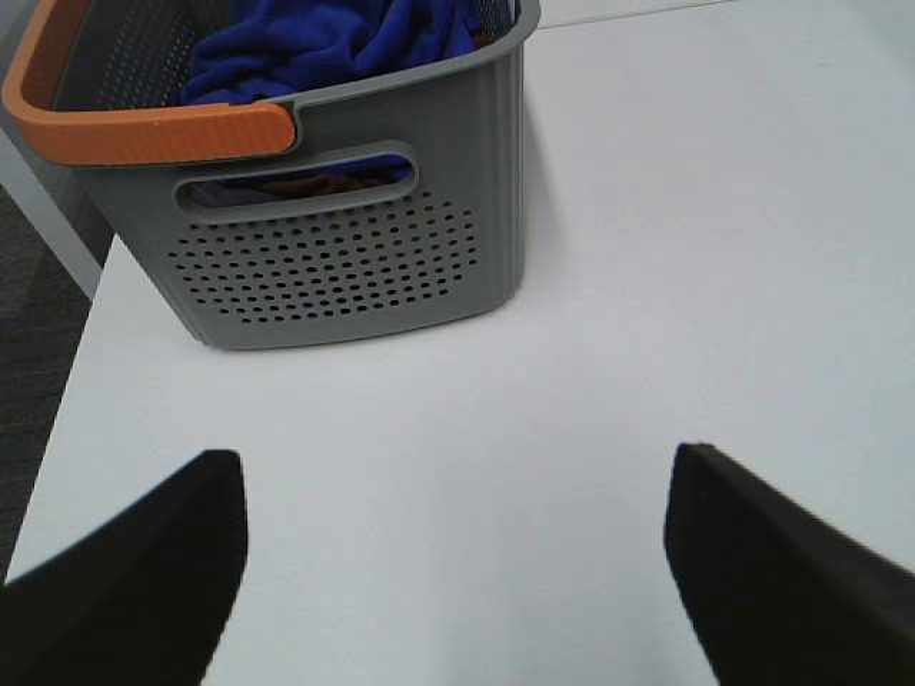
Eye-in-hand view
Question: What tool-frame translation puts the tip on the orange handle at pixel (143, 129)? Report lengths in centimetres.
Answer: left: 13.3, up: 3.7, forward: 22.0

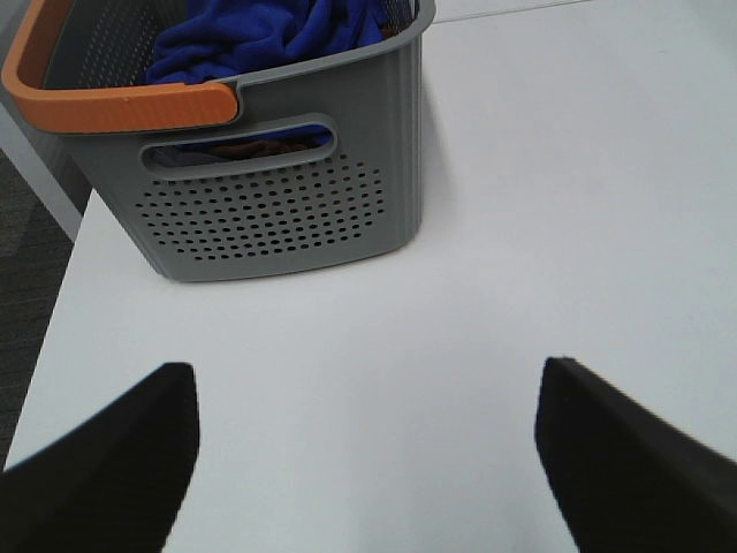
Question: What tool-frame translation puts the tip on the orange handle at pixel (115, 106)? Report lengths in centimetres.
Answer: left: 13.4, up: 3.5, forward: 22.1

